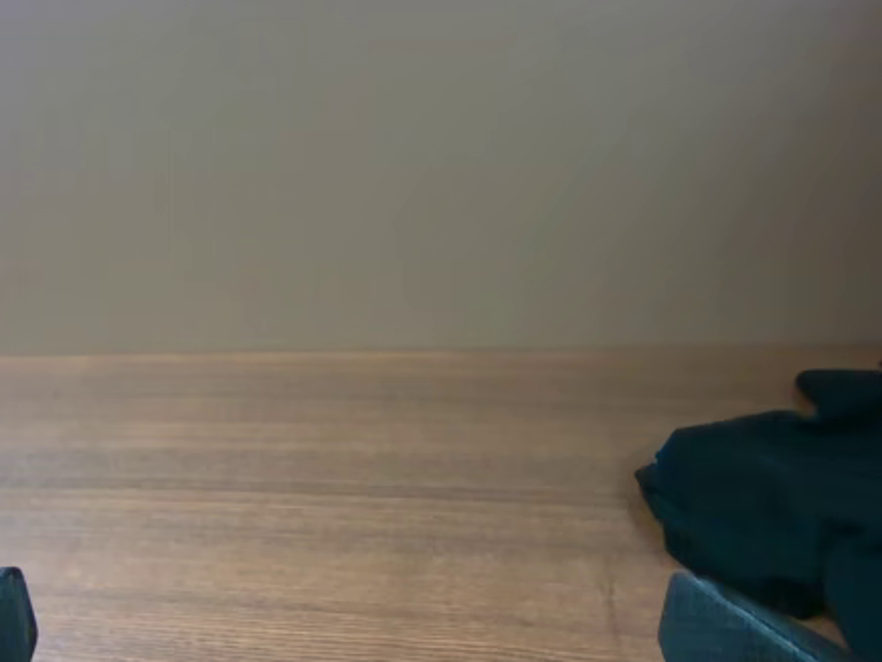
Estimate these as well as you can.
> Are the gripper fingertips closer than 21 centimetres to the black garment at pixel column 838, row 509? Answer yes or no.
no
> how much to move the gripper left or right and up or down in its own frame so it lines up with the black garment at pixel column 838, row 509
right by 25.4 centimetres, down by 14.5 centimetres
